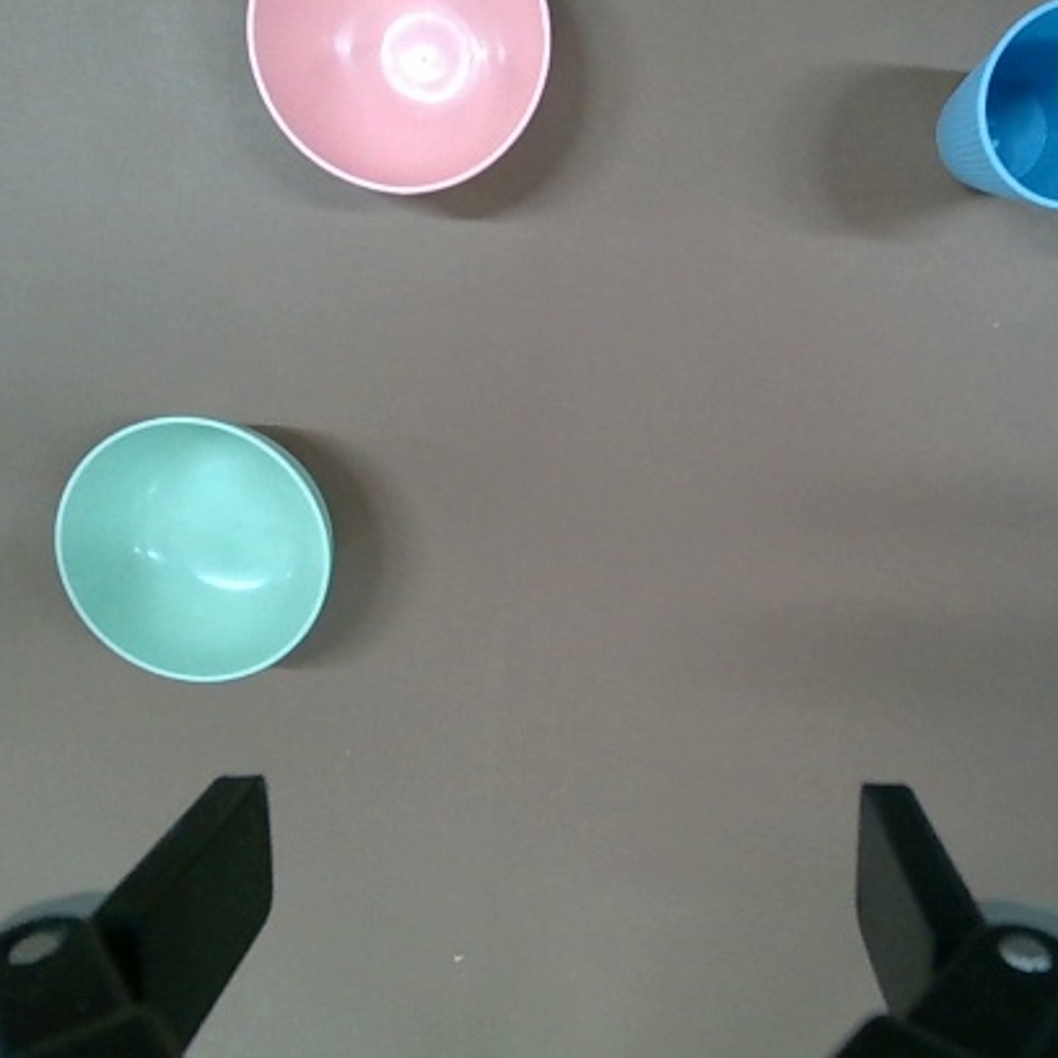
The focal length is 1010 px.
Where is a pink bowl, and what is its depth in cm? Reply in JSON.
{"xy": [400, 27], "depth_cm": 48.0}
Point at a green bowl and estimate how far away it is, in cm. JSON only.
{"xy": [193, 525], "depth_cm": 53.6}
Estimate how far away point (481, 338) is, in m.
0.52
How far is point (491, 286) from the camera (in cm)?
51.4
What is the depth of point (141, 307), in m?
0.52
